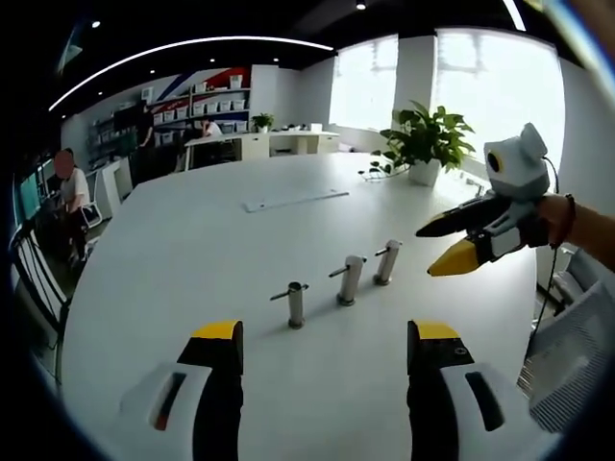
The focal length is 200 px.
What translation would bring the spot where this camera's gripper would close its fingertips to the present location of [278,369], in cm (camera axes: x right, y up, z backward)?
(-4.6, -7.6, -5.1)

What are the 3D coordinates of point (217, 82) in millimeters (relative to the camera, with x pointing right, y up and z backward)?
(-2670, 3932, -3661)

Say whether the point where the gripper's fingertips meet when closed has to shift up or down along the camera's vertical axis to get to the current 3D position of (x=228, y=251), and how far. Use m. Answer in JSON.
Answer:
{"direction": "up", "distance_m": 0.029}

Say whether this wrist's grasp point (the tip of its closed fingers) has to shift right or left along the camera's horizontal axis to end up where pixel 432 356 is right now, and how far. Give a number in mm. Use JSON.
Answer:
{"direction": "right", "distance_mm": 44}

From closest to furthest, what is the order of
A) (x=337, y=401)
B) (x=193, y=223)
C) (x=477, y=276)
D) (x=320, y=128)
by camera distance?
(x=337, y=401)
(x=477, y=276)
(x=193, y=223)
(x=320, y=128)

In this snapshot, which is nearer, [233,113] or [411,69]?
[411,69]

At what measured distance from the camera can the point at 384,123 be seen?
9.691ft

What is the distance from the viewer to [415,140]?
2.223 ft

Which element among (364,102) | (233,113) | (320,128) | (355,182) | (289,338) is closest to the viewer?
(289,338)

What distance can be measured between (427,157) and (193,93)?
5.438 m

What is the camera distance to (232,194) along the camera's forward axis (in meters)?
0.536

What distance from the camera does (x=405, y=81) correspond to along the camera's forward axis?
7.064 ft

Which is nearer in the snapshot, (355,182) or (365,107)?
(355,182)

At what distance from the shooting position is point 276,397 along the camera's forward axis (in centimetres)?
14.0

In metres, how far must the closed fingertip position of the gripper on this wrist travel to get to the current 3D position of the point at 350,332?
0.114

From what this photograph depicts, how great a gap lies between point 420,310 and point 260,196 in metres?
0.467

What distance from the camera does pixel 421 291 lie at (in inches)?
10.65

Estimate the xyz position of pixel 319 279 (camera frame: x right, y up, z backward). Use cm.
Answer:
(-0.2, -6.5, -28.3)

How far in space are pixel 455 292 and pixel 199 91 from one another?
575.8 centimetres

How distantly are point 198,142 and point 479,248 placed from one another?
320.0 centimetres

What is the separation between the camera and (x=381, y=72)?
8.483ft

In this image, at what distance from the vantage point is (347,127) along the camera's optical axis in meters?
3.697

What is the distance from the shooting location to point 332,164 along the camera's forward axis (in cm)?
92.5

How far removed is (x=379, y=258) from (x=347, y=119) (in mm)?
4140

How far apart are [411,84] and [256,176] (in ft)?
9.253

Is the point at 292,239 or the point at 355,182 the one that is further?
the point at 355,182

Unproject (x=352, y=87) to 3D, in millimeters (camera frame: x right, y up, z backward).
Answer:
(631, 2939, -3297)
